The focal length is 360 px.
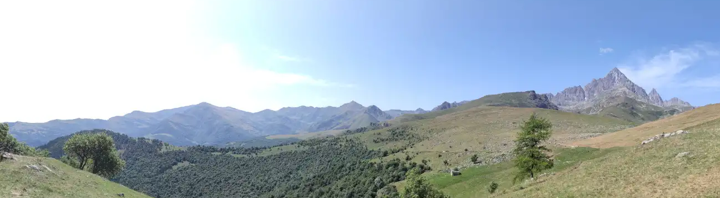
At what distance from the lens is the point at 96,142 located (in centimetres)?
7703

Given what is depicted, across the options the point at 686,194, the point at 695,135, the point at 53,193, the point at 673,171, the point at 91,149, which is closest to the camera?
the point at 686,194

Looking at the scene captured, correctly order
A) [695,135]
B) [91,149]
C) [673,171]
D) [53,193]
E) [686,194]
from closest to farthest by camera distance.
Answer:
[686,194], [673,171], [53,193], [695,135], [91,149]

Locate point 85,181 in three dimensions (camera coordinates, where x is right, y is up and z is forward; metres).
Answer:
(-32.02, -9.68, 43.37)

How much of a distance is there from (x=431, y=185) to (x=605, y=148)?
35894mm

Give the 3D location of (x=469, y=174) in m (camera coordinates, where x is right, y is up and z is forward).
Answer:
(21.46, -14.53, 68.19)

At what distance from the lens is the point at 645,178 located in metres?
28.2

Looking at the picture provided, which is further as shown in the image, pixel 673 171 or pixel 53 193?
pixel 53 193

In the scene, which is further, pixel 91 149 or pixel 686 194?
pixel 91 149

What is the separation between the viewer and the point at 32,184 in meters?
35.4

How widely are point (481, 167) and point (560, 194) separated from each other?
141ft

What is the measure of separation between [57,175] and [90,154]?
42.0 meters

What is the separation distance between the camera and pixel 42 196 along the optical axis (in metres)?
32.7

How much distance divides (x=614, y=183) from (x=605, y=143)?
45.1m

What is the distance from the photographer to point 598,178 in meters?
31.2

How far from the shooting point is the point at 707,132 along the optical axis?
43685mm

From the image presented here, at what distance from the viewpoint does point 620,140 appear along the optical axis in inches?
2610

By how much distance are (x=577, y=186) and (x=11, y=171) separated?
179 feet

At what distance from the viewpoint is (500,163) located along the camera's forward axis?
228ft

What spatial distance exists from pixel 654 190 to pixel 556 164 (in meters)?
33.4

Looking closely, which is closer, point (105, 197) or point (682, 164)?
point (682, 164)

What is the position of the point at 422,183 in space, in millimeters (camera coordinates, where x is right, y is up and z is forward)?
(8365, -11063, 46314)

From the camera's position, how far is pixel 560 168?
53.5 meters
